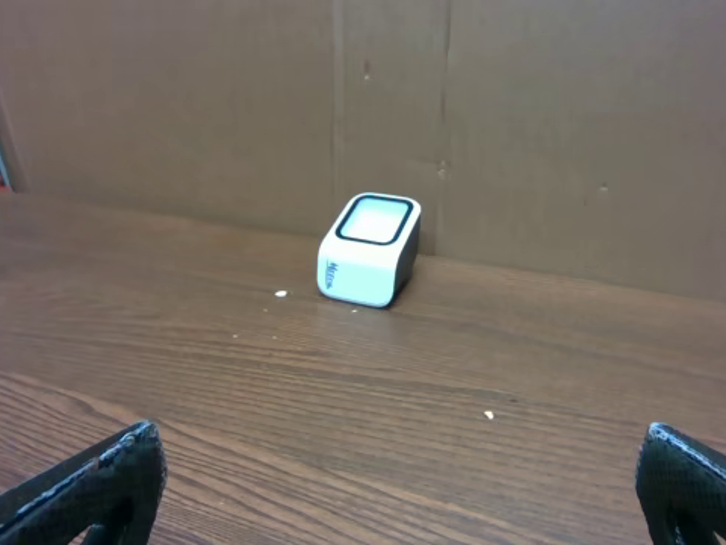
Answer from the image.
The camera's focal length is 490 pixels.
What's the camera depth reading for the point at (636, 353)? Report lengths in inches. 17.5 inches
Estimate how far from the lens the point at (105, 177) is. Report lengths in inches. 33.7 inches
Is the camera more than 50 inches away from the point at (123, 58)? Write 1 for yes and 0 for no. 0
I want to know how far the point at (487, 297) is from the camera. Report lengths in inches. 21.6 inches
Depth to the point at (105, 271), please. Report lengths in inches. 24.4 inches
